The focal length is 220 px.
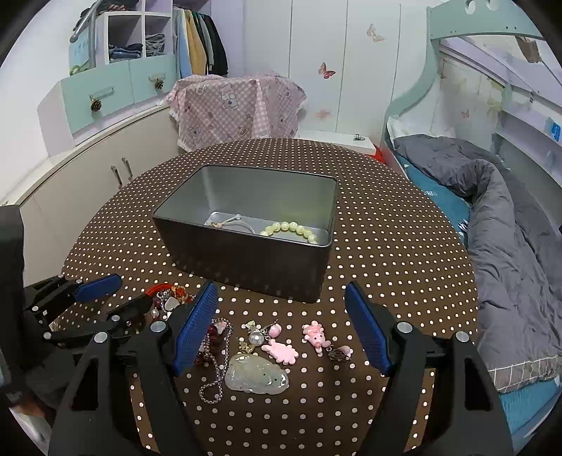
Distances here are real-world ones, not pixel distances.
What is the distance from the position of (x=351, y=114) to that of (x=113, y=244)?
1642 mm

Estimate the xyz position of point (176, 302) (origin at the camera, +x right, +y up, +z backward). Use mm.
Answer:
(-86, -61, -158)

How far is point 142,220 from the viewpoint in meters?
0.25

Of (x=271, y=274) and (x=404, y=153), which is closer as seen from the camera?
(x=271, y=274)

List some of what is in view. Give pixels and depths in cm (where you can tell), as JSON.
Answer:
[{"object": "teal bedsheet", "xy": [444, 202], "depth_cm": 76.5}, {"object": "shelf", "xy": [527, 140]}, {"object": "polka-dot table", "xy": [386, 225], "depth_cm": 24.3}]

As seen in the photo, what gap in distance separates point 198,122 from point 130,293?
1015 millimetres

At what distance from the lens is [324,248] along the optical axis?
12.6 cm

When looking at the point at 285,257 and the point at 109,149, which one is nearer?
the point at 285,257

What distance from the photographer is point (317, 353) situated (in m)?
0.14

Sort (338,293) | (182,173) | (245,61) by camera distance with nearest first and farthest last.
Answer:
(338,293) < (182,173) < (245,61)

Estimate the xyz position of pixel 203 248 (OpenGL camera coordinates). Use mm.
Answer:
(-57, -15, -157)

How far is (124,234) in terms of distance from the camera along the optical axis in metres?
0.23

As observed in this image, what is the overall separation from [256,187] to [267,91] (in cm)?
89.4

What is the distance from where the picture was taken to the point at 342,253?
0.687 ft

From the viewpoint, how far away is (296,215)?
0.749 feet

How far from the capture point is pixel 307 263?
13.8 centimetres

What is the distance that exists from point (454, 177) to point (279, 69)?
4.382ft

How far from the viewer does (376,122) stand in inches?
54.44
